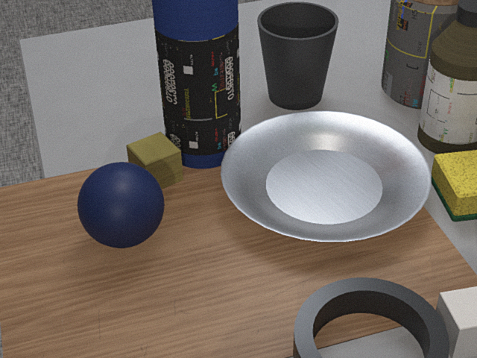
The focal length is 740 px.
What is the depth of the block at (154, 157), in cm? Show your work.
Actual size ~ 4.6 cm
Opposite edges: (147, 137), (166, 186)
Size in pixels = sqrt((166 - 147)**2 + (186 - 137)**2) = 53 px
Distance = focal length * actual size / size in pixels = 740 * 4.6 / 53 = 64.2 cm
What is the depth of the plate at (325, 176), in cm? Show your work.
Actual size ~ 17.4 cm
Opposite edges: (221, 176), (431, 176)
Size in pixels = 431 - 221 = 210 px
Distance = focal length * actual size / size in pixels = 740 * 17.4 / 210 = 61.3 cm
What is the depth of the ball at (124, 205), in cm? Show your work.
Actual size ~ 6.5 cm
Opposite edges: (77, 205), (164, 205)
Size in pixels = 164 - 77 = 87 px
Distance = focal length * actual size / size in pixels = 740 * 6.5 / 87 = 55.3 cm
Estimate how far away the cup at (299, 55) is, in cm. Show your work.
Actual size ~ 6.6 cm
Opposite edges: (261, 47), (329, 62)
Size in pixels = sqrt((329 - 261)**2 + (62 - 47)**2) = 70 px
Distance = focal length * actual size / size in pixels = 740 * 6.6 / 70 = 69.8 cm
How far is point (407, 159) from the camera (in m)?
0.640
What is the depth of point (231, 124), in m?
0.646
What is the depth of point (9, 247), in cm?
58.9
